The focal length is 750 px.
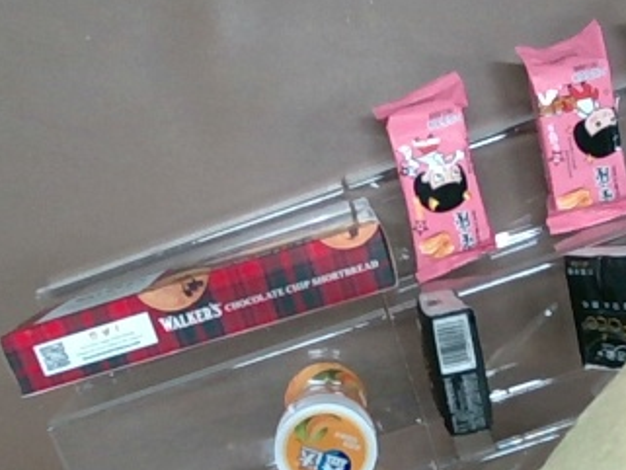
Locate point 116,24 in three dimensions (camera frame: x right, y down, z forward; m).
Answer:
(-0.137, -0.146, 0.540)

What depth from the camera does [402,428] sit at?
482mm

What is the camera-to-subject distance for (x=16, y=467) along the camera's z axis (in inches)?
22.65

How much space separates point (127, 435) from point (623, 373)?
343 mm

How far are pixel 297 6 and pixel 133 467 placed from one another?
0.35 metres

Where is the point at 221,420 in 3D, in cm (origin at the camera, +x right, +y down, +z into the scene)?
(-6.7, 13.5, 54.0)

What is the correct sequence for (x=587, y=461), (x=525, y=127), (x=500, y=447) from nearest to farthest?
(x=587, y=461), (x=500, y=447), (x=525, y=127)

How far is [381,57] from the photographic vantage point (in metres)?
0.54

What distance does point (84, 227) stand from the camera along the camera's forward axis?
555 mm

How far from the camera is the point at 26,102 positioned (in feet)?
1.80

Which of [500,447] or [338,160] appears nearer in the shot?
[500,447]

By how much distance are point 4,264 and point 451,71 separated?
353 mm

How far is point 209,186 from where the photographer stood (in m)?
0.55

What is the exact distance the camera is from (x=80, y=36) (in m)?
0.54

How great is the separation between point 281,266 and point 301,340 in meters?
0.11

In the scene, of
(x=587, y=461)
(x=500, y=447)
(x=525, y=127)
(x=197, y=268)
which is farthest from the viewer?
(x=525, y=127)

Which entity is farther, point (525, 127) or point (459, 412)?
point (525, 127)

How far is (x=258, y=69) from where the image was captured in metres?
0.54

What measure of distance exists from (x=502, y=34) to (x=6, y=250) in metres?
0.39

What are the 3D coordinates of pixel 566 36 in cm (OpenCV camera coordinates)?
(17.8, -13.9, 53.3)

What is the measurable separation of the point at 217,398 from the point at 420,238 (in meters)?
0.19

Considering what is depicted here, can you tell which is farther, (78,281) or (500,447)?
(78,281)

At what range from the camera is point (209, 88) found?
1.782 ft
